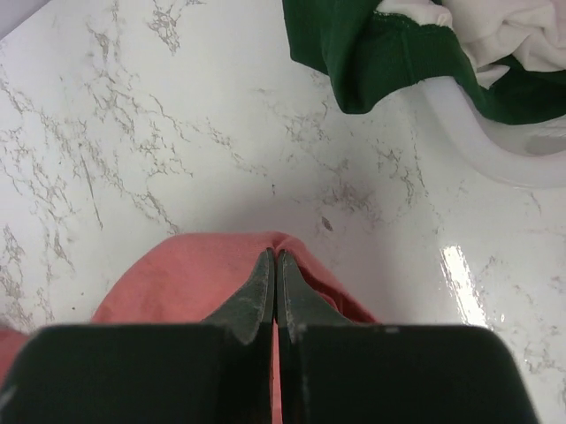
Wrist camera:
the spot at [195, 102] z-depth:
32.7 cm
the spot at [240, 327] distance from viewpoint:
7.4 cm
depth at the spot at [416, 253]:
26.1 cm
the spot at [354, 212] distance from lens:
27.7 cm
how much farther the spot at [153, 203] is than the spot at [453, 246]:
9.4 cm
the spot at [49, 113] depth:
39.8 cm
